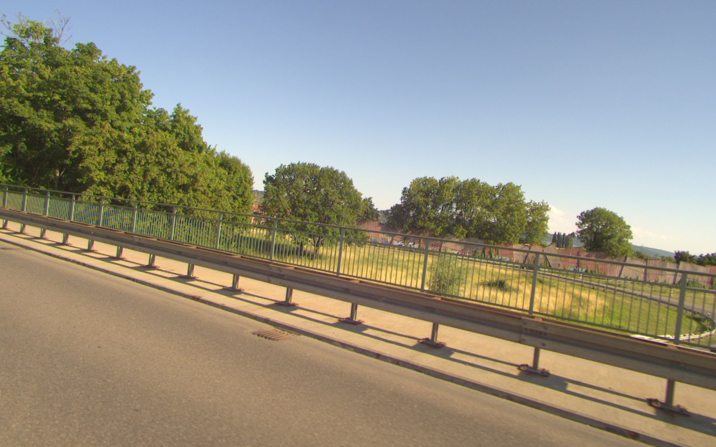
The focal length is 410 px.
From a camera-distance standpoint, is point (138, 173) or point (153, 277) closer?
point (153, 277)

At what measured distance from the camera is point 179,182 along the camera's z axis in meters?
22.6

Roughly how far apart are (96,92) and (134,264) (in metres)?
21.3

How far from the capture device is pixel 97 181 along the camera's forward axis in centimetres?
2165

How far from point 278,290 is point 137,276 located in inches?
107

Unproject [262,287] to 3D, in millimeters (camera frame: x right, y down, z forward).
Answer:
(-1977, 1250, 8399)

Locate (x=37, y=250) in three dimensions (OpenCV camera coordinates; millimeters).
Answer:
(-7748, 629, 10069)

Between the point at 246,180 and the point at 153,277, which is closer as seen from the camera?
the point at 153,277

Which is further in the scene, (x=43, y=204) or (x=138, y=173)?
(x=138, y=173)

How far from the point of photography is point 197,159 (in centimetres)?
2770

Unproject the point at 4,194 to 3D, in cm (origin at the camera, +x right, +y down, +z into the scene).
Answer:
(-1838, -147, 2170)

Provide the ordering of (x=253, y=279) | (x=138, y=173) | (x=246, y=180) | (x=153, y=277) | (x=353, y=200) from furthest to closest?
(x=353, y=200) > (x=246, y=180) > (x=138, y=173) > (x=153, y=277) > (x=253, y=279)

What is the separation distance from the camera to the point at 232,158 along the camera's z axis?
204 ft

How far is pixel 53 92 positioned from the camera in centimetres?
2495

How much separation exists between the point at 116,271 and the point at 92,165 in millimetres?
15867

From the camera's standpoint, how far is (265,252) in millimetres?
11963

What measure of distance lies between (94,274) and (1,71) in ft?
71.3

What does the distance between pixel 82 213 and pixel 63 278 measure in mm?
12060

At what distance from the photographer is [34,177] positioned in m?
30.4

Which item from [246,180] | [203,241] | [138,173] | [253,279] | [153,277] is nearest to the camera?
[253,279]

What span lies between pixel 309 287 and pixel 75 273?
500 centimetres

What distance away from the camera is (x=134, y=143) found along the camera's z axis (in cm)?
2281

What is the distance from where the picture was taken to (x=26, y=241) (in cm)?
1144
